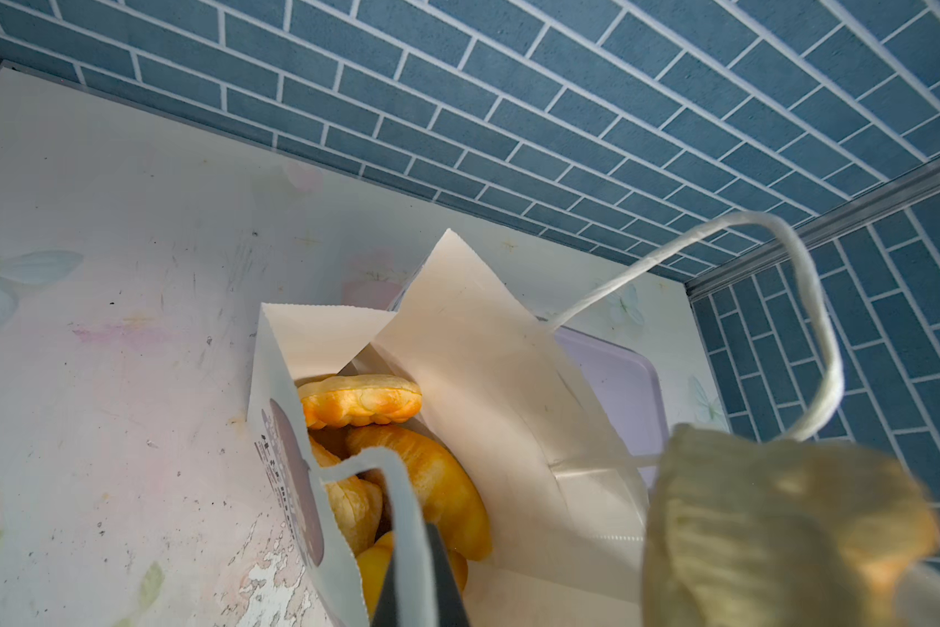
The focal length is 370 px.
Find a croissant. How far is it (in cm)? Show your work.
Pixel: (361, 399)
Endpoints: (358, 375), (361, 426)
Apparent size = √((361 − 358)² + (426 − 375)²) = 51 px
True size ≈ 3.4 cm
Depth = focal length × true size / apparent size = 370 × 3.4 / 51 = 24.7 cm
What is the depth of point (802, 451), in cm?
9.6
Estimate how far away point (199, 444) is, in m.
0.356
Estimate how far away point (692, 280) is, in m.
0.833
